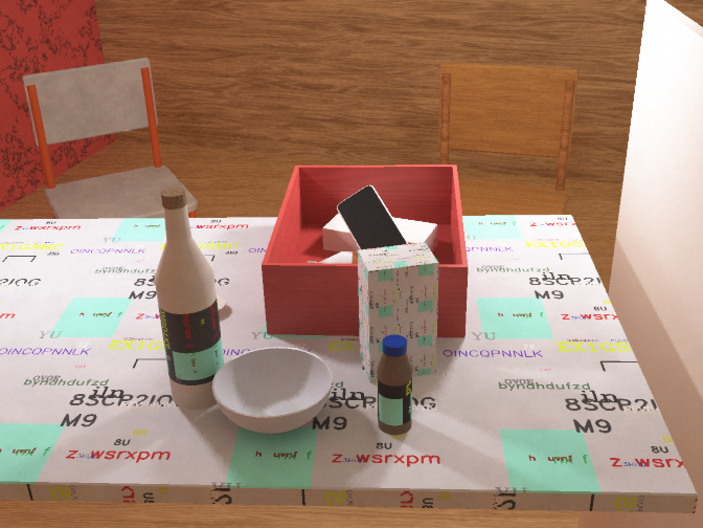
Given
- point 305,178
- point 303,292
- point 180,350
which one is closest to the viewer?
point 180,350

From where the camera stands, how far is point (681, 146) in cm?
131.3

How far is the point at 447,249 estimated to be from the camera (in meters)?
1.54

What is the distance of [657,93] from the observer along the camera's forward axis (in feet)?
4.69

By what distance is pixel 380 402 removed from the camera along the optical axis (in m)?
1.08

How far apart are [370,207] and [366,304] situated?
315 mm

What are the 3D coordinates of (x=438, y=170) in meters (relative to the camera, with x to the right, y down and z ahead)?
(0.161, -0.172, 1.582)

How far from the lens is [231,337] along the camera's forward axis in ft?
4.27

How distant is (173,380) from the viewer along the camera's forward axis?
113.6 cm

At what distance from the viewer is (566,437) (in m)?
1.08

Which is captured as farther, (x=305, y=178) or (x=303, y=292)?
(x=305, y=178)

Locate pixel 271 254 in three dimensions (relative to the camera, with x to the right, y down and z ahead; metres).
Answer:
(-0.121, -0.015, 1.294)

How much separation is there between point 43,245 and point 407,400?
86.7 centimetres

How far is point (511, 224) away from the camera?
5.350ft

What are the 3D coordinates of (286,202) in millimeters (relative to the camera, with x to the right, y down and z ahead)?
(-111, -104, 1451)

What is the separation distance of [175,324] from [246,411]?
15.4cm

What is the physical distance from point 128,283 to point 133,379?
0.29 m

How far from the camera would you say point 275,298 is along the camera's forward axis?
1.28 metres

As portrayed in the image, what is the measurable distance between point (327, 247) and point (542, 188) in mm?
1437

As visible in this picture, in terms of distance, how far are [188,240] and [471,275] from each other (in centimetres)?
57.2

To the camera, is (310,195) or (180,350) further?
(310,195)

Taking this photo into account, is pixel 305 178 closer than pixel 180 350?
No

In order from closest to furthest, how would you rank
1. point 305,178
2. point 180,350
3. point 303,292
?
1. point 180,350
2. point 303,292
3. point 305,178
